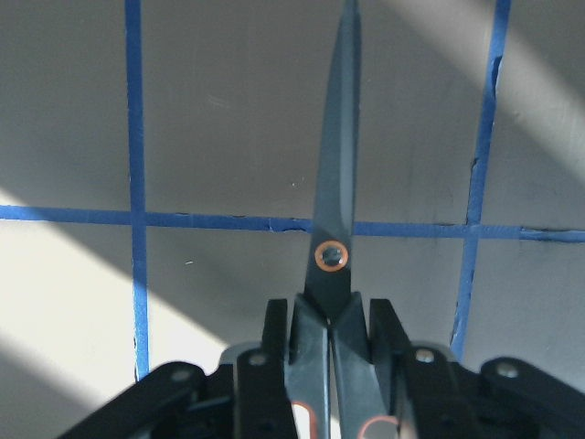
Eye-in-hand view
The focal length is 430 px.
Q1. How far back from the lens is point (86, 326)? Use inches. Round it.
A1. Point (86, 326) sits 12 in from the camera.

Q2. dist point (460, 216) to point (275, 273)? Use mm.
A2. Taking depth into account, point (460, 216) and point (275, 273) are 137 mm apart.

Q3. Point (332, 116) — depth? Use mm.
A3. Point (332, 116) has a depth from the camera of 135 mm.

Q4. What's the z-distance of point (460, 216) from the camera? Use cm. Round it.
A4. The range from the camera to point (460, 216) is 30 cm.

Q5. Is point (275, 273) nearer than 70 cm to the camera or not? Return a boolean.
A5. true

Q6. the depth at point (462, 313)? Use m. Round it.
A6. Point (462, 313) sits 0.32 m from the camera.

